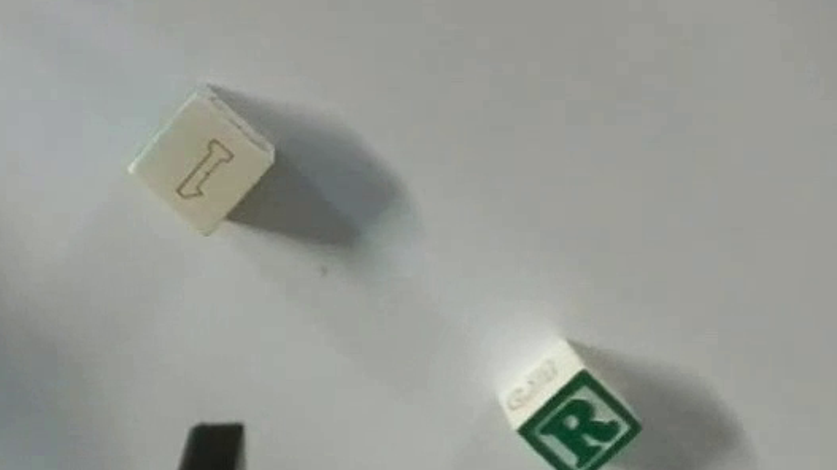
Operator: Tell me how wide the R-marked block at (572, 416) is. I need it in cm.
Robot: About 3.9 centimeters, judging by the image.
